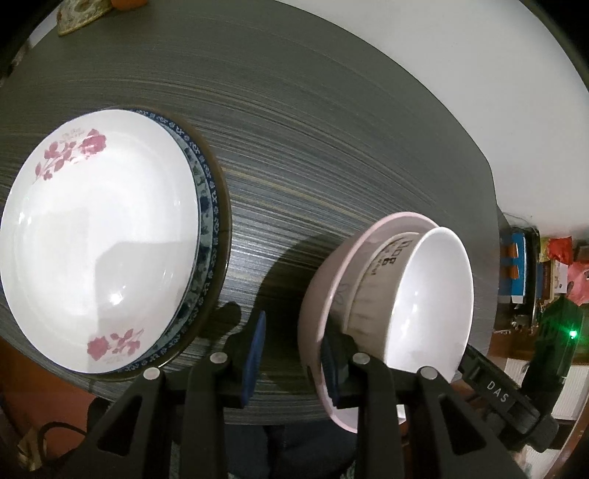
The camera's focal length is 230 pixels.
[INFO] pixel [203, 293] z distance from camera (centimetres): 12.4
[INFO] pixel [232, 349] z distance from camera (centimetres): 8.3
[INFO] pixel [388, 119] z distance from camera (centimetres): 22.0
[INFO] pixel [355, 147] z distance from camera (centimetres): 19.3
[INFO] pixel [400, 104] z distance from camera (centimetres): 23.9
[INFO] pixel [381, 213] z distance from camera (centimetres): 20.1
